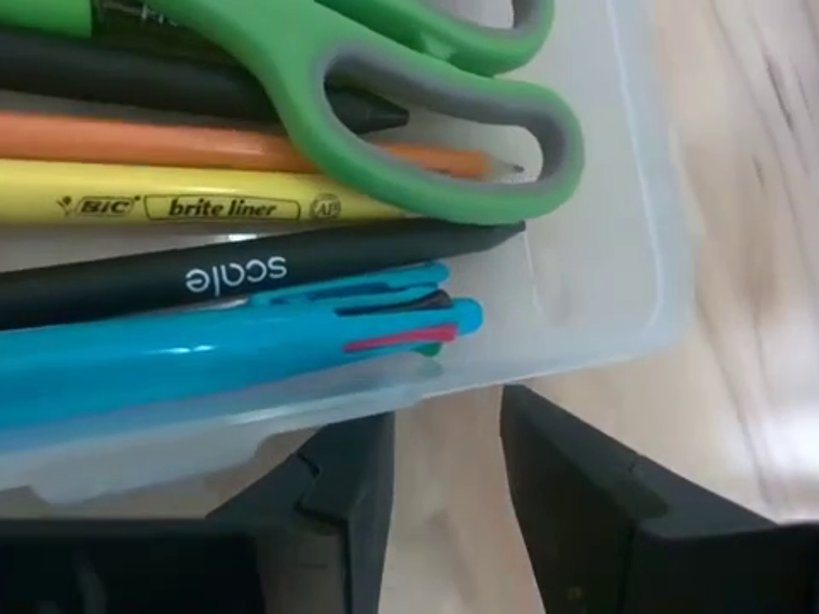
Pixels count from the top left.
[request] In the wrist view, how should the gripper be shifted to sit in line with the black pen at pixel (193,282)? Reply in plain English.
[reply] Along its own axes, the gripper should go toward the black pen at pixel (193,282) by 0.045 metres to the left and 0.027 metres up.
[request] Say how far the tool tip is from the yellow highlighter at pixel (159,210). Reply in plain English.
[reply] From the end effector fingertips to the yellow highlighter at pixel (159,210) it is 0.064 metres.
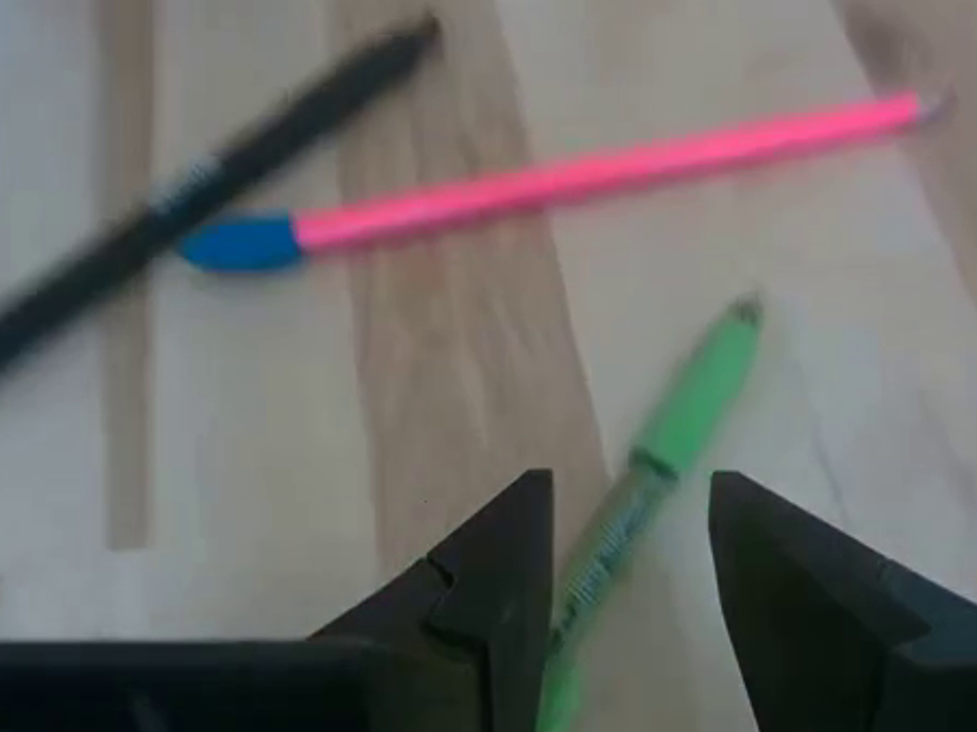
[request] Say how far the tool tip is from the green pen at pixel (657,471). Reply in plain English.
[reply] From the end effector fingertips to the green pen at pixel (657,471) it is 0.026 metres.
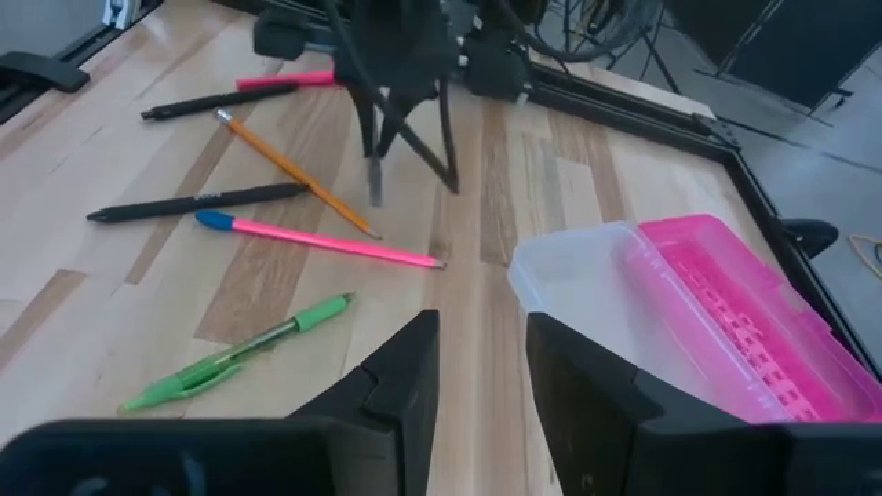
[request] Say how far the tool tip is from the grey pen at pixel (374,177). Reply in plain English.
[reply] From the end effector fingertips to the grey pen at pixel (374,177) it is 0.305 metres.
